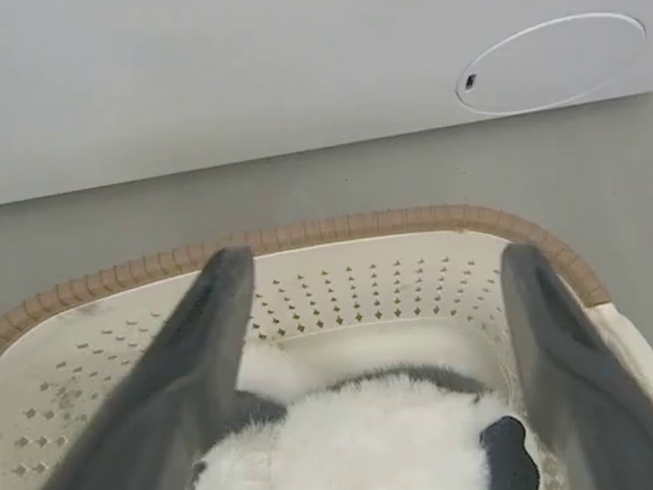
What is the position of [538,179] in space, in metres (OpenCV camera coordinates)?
(0.154, -0.047, 0.445)

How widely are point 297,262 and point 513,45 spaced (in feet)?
0.55

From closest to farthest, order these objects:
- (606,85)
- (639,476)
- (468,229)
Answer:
(639,476) → (468,229) → (606,85)

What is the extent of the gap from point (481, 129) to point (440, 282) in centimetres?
17.6

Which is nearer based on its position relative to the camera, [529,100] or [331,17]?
[331,17]

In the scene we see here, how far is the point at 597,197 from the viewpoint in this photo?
0.44 metres

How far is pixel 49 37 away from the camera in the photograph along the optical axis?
0.28 meters

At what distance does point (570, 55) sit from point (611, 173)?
12.6 centimetres

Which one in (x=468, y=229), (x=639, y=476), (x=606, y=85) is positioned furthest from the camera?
(x=606, y=85)

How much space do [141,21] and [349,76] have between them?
0.11m

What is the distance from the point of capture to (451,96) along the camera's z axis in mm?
383

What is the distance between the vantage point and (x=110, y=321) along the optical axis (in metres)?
0.32

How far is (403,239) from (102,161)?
0.22 metres

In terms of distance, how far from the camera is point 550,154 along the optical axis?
0.45 meters

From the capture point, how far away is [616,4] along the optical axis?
0.31 m

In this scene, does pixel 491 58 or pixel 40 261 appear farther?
pixel 40 261

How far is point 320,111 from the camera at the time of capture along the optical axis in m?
0.38

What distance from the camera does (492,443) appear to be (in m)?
0.29

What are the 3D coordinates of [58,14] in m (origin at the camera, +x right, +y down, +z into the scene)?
(-0.113, -0.097, 0.269)

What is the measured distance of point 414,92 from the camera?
1.216 ft

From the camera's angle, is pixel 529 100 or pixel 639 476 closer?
pixel 639 476

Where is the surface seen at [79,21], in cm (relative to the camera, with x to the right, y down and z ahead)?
(-10.6, -9.6, 27.4)

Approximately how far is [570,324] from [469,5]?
25.1 centimetres
